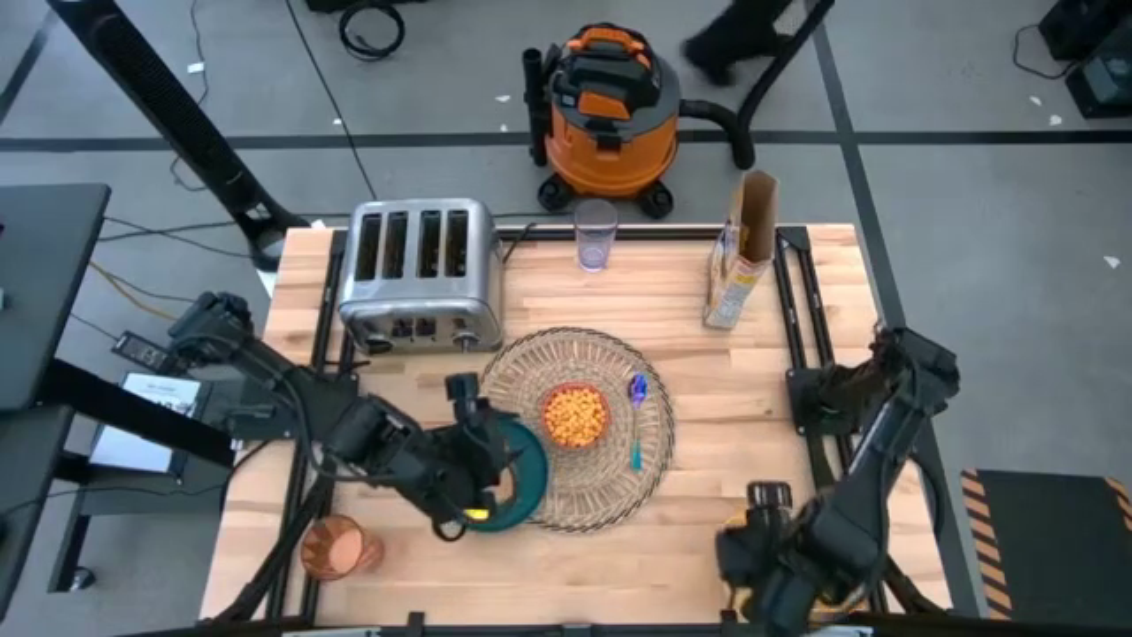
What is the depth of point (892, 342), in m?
0.643
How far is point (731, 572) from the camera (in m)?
0.665
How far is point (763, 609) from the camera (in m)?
0.567
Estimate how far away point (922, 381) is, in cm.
58.8
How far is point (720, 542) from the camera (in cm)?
68.4
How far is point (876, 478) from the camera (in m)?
0.559
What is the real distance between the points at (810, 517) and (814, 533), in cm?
1.6
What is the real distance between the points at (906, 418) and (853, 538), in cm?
13.9
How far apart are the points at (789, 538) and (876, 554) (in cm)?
7.6
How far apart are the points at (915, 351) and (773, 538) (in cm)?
27.3
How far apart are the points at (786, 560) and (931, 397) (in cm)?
22.6
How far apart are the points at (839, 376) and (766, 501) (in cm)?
28.0
